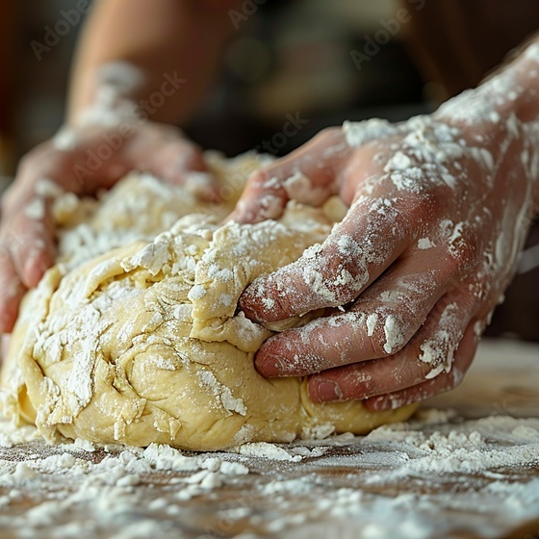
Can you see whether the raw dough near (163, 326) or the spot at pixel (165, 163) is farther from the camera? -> the spot at pixel (165, 163)
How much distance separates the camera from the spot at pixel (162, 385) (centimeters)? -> approx. 59.2 cm
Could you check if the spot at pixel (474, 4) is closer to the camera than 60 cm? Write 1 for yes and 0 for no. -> 0
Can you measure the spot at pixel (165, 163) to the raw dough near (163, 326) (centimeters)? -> approx. 20.1 cm
